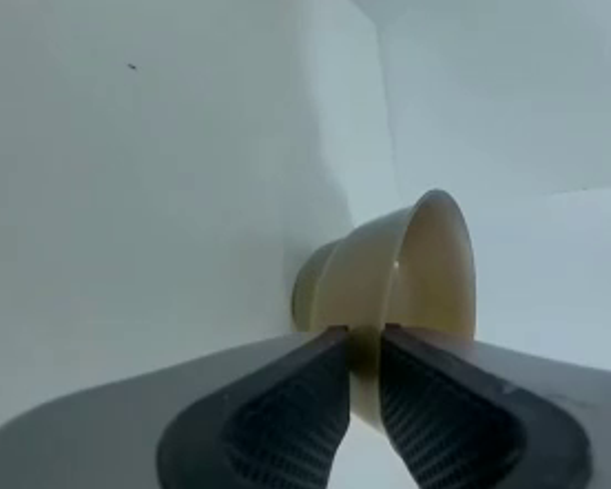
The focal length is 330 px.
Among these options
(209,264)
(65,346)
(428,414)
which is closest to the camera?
(428,414)

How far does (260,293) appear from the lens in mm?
225

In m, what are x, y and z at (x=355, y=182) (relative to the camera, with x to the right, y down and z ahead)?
(0.054, -0.067, 0.356)

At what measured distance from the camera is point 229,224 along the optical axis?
7.89 inches

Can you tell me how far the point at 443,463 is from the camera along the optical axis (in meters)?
0.08

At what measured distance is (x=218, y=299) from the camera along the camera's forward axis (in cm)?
19.4

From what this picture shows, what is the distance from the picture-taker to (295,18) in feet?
0.82

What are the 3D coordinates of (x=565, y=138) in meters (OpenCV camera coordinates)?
(0.342, -0.127, 0.345)

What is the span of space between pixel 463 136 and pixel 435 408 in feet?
1.40

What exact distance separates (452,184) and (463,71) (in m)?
0.17

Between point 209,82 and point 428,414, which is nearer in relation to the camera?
point 428,414

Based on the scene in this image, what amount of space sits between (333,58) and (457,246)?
24.6cm

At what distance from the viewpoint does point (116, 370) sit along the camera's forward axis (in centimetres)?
14.3

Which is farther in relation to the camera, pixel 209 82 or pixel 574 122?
pixel 574 122

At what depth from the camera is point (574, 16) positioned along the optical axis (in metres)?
0.29

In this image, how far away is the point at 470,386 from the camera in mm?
68

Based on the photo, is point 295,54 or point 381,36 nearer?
point 295,54

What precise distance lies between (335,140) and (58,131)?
246 millimetres

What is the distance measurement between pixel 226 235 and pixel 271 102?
103 mm

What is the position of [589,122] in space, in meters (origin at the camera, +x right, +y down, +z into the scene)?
(0.372, -0.144, 0.323)

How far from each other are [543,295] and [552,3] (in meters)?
0.42

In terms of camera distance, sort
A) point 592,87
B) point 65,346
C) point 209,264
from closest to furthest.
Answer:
point 65,346 → point 209,264 → point 592,87

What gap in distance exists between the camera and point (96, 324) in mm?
136
